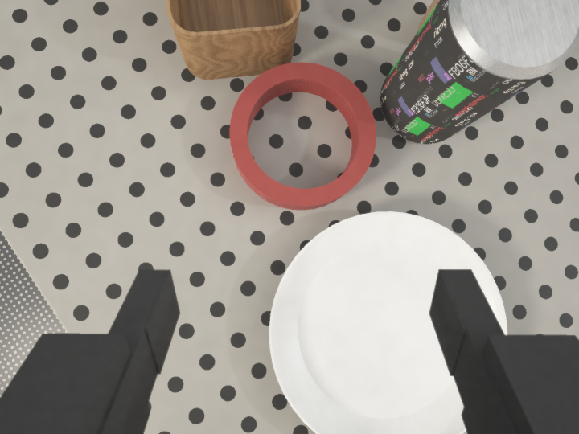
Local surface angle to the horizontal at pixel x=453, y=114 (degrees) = 90
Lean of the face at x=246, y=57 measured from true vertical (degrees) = 0
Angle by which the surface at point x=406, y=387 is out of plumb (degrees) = 90
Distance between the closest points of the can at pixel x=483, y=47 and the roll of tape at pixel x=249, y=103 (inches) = 0.6
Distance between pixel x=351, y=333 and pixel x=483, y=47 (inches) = 7.6
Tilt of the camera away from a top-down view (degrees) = 7
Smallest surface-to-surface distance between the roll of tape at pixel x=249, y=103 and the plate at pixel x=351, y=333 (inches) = 0.6
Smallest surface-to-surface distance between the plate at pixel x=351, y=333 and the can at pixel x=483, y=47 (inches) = 2.2
